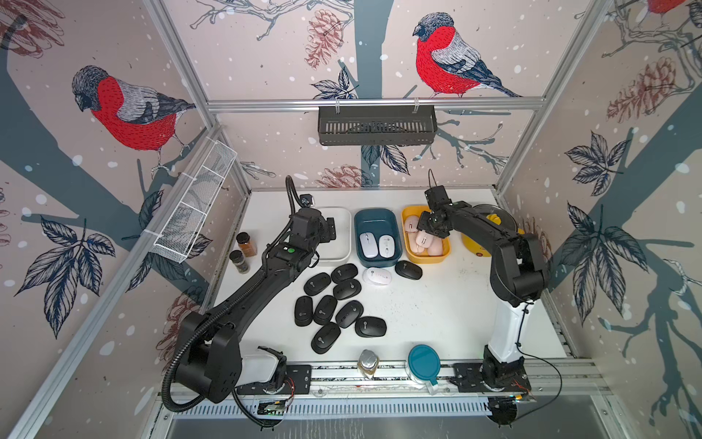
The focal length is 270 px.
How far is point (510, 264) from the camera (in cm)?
53.4
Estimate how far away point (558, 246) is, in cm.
88.1
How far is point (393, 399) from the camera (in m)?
0.720
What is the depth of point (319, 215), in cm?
65.2
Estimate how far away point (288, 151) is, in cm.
112.5
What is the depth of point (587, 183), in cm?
75.3
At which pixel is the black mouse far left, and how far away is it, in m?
(304, 305), 0.870 m
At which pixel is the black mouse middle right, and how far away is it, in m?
(353, 309), 0.851 m
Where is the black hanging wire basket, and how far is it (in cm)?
(407, 128), 107.2 cm
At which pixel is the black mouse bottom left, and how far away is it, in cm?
(323, 340), 79.0 cm
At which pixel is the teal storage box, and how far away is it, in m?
(378, 231), 1.061 m
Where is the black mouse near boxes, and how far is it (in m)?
(405, 269), 0.942 m
